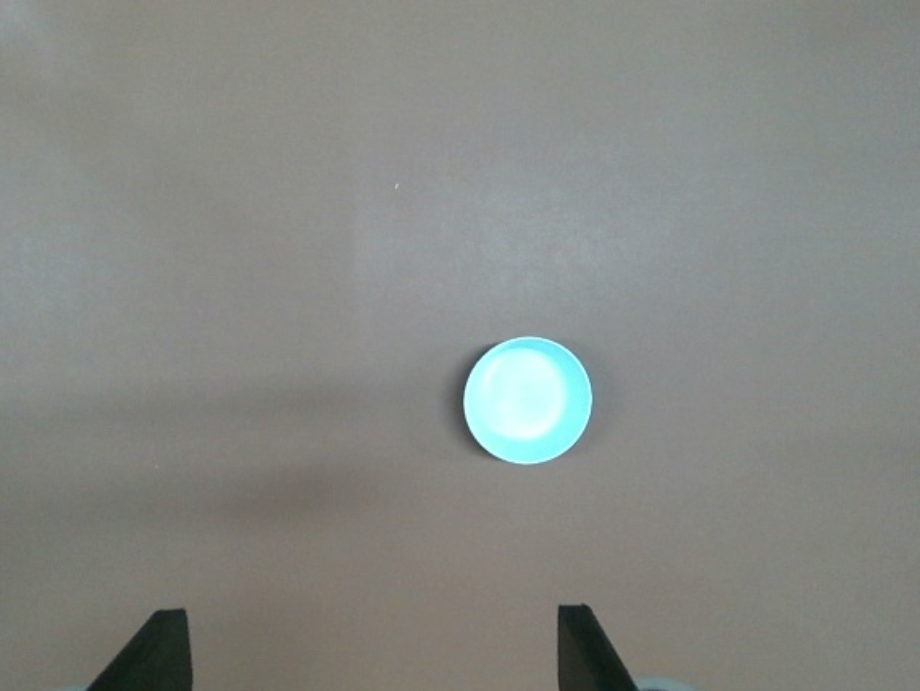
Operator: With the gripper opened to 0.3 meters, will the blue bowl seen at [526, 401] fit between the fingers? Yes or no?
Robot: Yes.
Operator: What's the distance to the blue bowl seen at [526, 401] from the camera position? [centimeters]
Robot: 62.4
